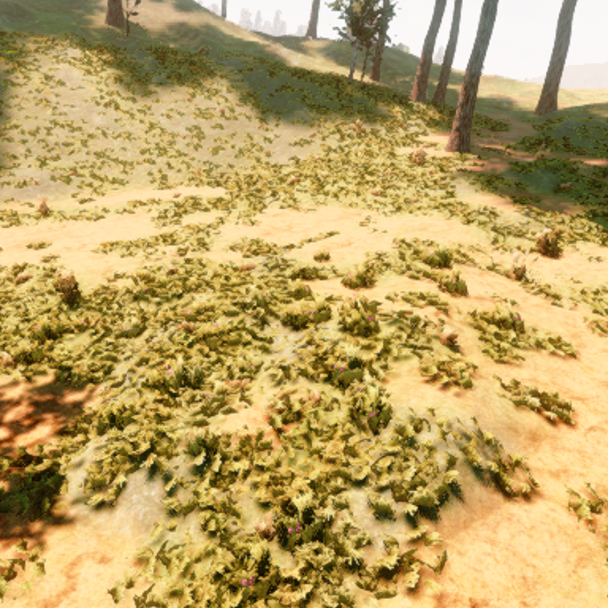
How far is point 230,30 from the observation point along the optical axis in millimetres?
40734

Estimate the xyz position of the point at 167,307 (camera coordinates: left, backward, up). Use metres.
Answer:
(3.35, -12.09, -0.11)

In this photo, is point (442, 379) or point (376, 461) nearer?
point (376, 461)

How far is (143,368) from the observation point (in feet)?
32.0

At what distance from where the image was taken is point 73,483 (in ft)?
23.5

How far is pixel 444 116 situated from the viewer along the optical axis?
32763 millimetres

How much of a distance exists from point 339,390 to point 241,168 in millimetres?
19312

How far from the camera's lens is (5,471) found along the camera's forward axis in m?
7.51

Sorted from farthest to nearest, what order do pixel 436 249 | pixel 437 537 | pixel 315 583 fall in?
pixel 436 249, pixel 437 537, pixel 315 583

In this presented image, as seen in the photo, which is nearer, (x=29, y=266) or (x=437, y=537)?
(x=437, y=537)

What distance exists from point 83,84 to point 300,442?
27.0m

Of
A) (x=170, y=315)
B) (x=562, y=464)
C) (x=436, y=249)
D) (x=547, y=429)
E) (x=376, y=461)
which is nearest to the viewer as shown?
(x=376, y=461)

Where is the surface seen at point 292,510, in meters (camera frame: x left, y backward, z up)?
(0.16, -6.24, -2.58)

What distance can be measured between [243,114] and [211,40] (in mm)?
11468

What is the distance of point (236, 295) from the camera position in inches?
466

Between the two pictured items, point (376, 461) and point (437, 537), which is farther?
point (376, 461)

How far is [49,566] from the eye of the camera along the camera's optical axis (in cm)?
599

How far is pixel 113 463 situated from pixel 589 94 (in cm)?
5553

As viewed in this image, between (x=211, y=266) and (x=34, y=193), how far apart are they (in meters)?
12.0

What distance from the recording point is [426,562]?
5.66 meters

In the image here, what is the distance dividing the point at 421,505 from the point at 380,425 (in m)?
1.45

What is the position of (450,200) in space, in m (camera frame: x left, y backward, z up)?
(-5.44, -19.56, 3.86)

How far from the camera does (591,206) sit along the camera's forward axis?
18.4 metres
